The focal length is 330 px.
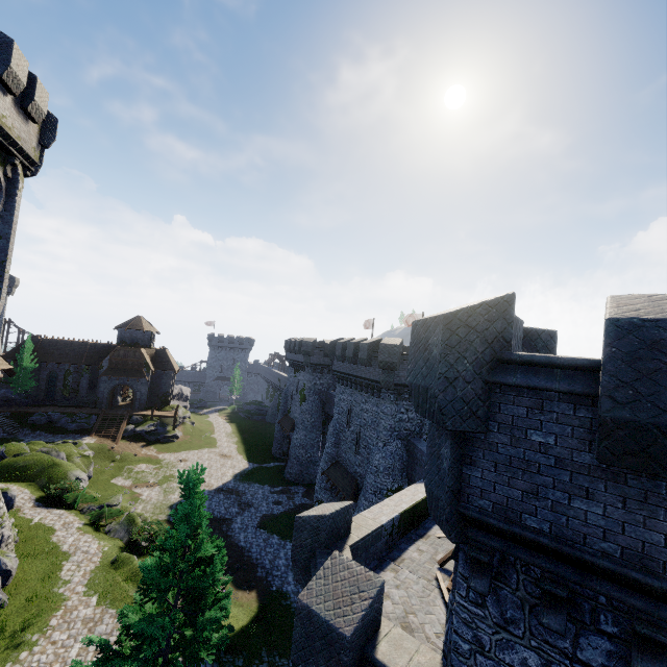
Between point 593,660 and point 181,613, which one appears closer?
point 593,660

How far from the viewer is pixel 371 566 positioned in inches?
418

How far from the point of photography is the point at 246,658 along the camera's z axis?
1644cm

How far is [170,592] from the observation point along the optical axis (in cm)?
1149

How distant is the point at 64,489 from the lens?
85.4ft

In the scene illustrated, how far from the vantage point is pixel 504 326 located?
532 centimetres

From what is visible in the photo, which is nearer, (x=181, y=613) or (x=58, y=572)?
(x=181, y=613)

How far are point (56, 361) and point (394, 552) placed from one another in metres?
55.5

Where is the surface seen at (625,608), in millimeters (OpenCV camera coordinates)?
(3856, 3622, 4398)

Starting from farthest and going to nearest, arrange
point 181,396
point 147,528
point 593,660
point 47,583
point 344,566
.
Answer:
point 181,396 → point 147,528 → point 47,583 → point 344,566 → point 593,660

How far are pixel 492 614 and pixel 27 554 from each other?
85.0 ft

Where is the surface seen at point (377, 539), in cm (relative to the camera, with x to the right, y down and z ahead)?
(147, 682, 1105)

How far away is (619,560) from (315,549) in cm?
763

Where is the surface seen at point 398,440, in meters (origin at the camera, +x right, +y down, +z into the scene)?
(4.62, 7.58, 23.67)

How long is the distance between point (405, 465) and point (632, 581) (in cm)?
2064

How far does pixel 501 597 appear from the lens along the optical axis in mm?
5285

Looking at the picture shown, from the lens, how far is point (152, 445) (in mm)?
44562

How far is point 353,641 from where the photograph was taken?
6.16 m

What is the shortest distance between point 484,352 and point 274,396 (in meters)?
68.0

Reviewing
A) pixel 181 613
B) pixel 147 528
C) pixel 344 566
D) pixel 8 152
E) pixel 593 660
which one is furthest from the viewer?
pixel 147 528

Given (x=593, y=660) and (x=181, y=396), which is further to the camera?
(x=181, y=396)

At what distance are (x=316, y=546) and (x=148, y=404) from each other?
51514mm

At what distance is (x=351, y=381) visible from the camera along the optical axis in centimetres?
2892
